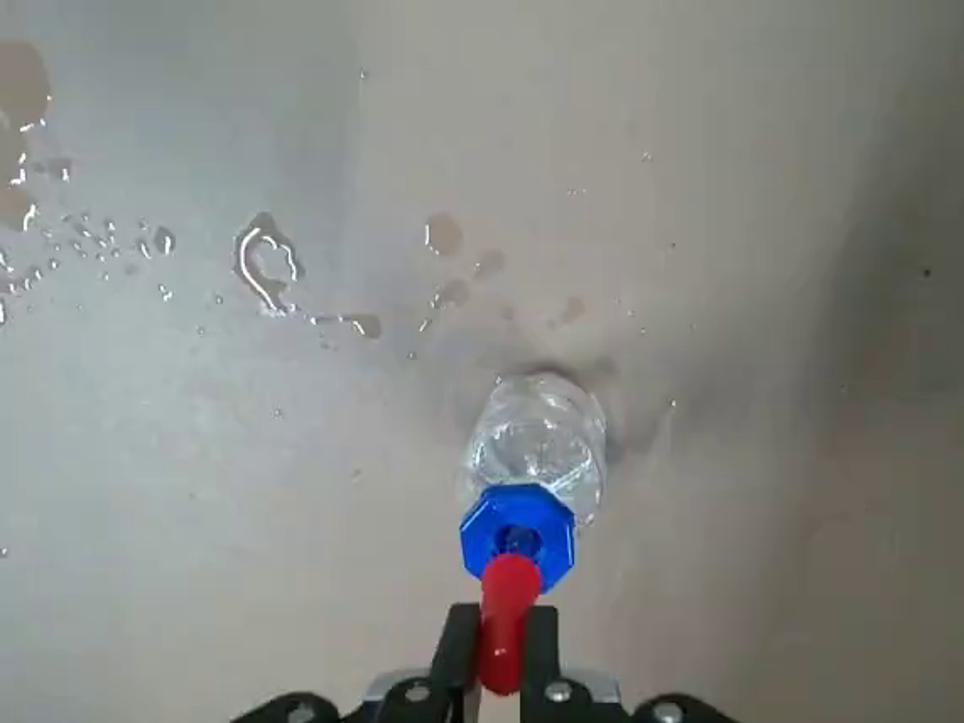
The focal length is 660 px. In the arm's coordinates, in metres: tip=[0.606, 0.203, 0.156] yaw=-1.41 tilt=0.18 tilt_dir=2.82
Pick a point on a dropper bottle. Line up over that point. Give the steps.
Dropper bottle: at (536, 443)
Where the gripper would land: (524, 561)
Gap right in the picture ≈ -0.001 m
Gap up in the picture ≈ 0.017 m
Picture right, in the arm's axes = (cos(yaw), sin(yaw)) = (cos(-1.41), sin(-1.41)) = (0.160, -0.987)
Picture up, in the arm's axes = (-sin(yaw), cos(yaw)) = (0.987, 0.160)
Move = gap right * picture right + gap up * picture up = -0.001 * (0.160, -0.987) + 0.017 * (0.987, 0.160) = (0.017, 0.004) m
New position = tip + move = (0.606, 0.203) + (0.017, 0.004) = (0.623, 0.207) m
Distance to move = sqrt(0.017^2 + 0.004^2) = 0.017 m
Lined up already (within 0.02 m)? 0.017 < 0.02, so yes
